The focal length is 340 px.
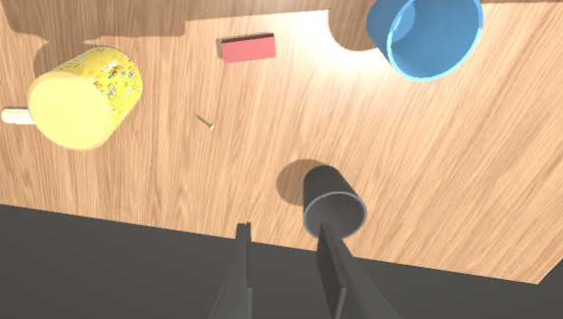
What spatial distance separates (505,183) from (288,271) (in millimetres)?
1450

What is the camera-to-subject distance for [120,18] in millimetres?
348

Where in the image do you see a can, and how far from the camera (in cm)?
[85, 98], 27.5 cm

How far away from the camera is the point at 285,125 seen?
16.71 inches

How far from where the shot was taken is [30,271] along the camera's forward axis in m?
1.66

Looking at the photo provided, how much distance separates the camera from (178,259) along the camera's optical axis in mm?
1698

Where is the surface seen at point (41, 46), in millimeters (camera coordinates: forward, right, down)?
(351, -264, -124)

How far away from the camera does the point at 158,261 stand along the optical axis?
1695 millimetres

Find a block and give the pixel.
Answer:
[248, 48]

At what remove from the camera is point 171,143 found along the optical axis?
0.42m

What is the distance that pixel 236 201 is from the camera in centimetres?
47.3

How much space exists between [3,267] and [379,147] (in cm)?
209.6

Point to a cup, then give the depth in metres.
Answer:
(426, 29), 0.357 metres

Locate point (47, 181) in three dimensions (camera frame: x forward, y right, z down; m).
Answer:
(0.430, -0.323, 0.030)

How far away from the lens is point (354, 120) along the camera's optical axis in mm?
430
